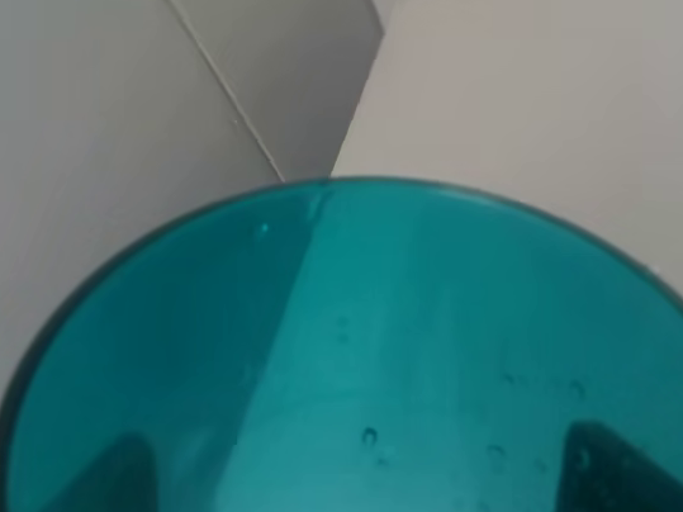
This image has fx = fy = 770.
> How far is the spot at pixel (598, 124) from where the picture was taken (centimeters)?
40.7 cm
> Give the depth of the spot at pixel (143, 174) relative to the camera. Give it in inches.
20.8 in
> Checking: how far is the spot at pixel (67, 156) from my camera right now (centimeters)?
47.7 cm
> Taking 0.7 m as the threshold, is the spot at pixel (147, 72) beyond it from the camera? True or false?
false
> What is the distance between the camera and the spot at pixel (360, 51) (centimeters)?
68.0 cm
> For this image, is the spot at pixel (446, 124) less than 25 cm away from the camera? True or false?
false
